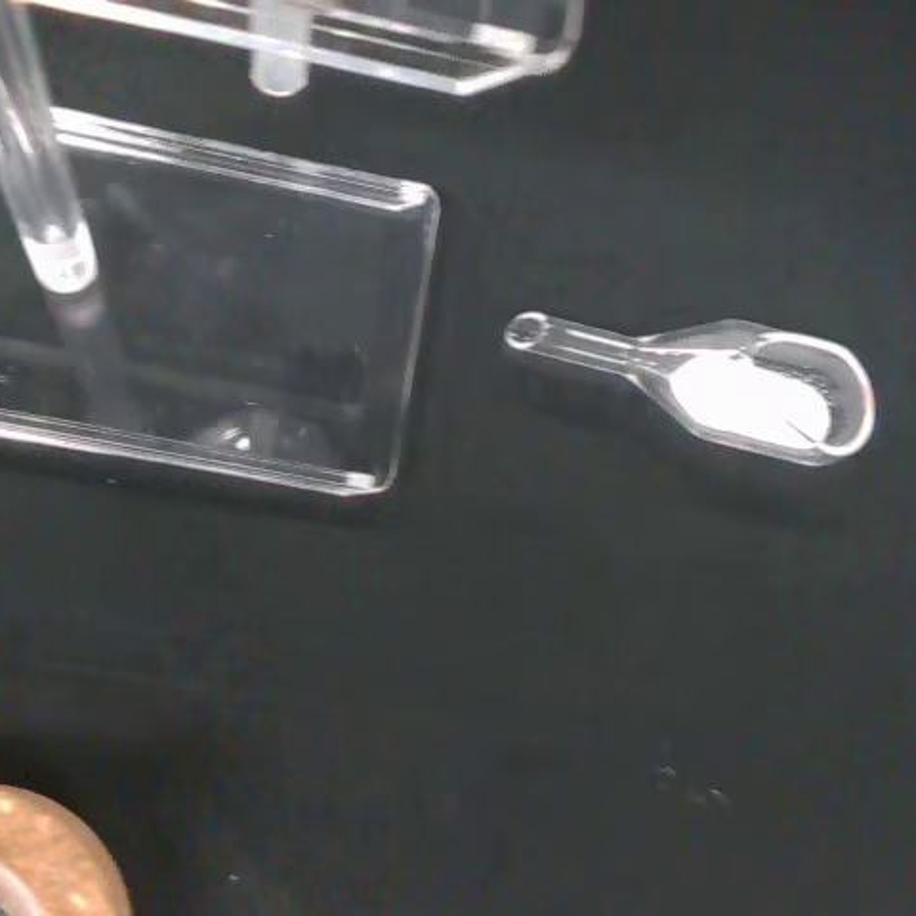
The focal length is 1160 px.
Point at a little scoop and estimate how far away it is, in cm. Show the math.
Location: (785, 395)
Edge pixels: (508, 326), (873, 417)
Size in pixels = sqrt((873 - 508)**2 + (417 - 326)**2) = 376 px
Real size ~ 10.7 cm
Distance from the camera = focal length * real size / size in pixels = 1160 * 10.7 / 376 = 33.0 cm
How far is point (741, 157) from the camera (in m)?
0.370
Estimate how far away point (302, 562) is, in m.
0.316
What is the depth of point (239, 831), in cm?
29.5
